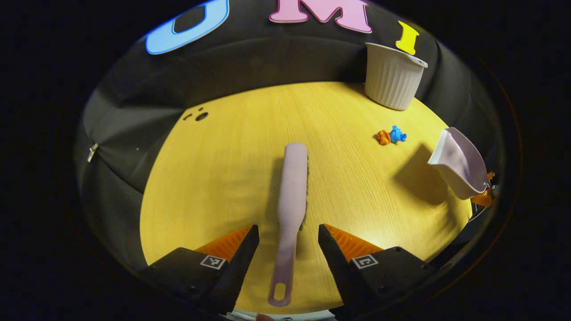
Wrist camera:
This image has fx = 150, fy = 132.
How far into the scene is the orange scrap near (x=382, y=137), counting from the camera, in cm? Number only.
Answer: 25
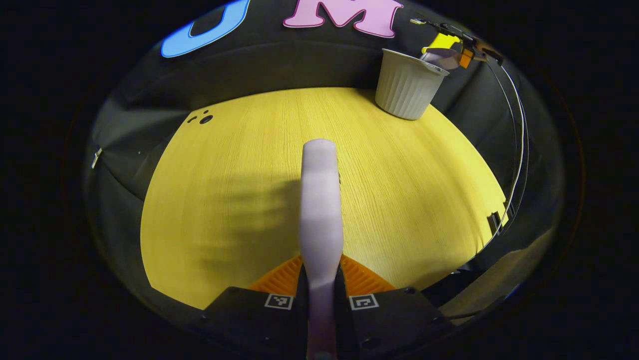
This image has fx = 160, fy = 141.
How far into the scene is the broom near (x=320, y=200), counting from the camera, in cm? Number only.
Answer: 12
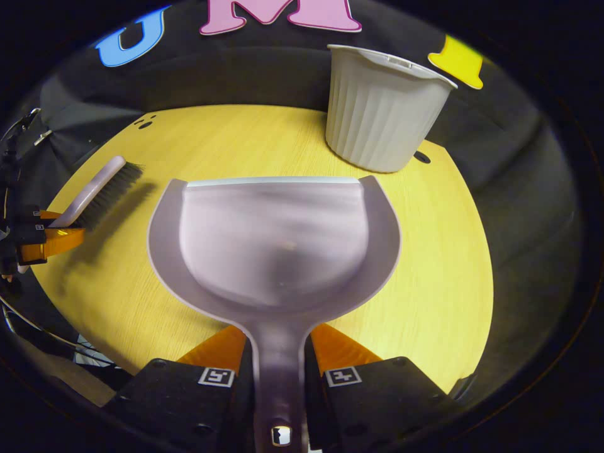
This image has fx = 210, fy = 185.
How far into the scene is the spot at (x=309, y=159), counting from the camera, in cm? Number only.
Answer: 31
